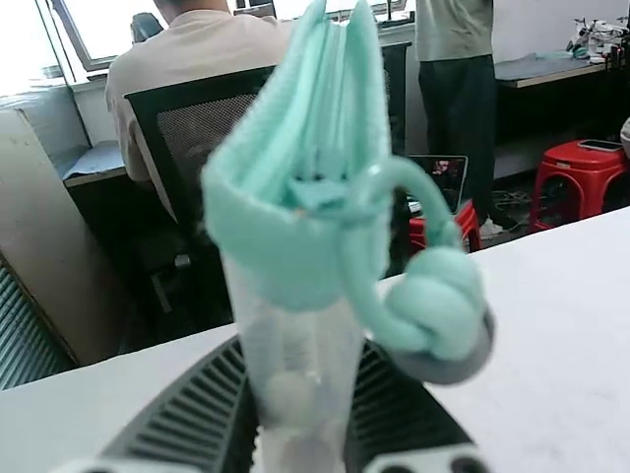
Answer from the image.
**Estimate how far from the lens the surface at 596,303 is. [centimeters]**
That's 43.6 cm.

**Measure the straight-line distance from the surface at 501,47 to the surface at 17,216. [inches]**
72.7 in

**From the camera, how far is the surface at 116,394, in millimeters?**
Maybe 440 mm.

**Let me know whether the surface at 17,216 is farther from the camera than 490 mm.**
Yes.

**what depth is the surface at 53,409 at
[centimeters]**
Its depth is about 43.6 cm.

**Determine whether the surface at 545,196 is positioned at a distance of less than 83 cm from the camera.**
No.

